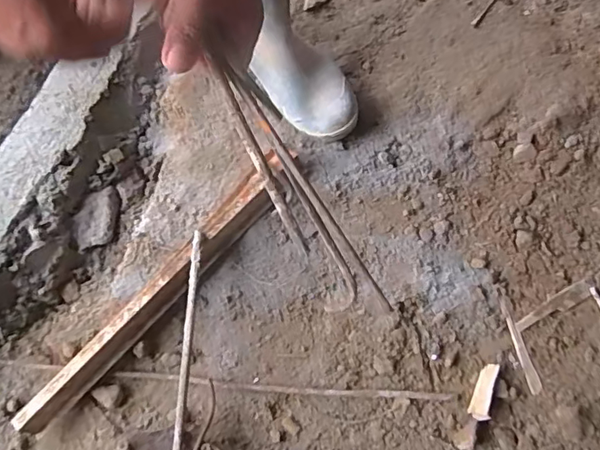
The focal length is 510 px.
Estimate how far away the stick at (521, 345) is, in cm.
63.0
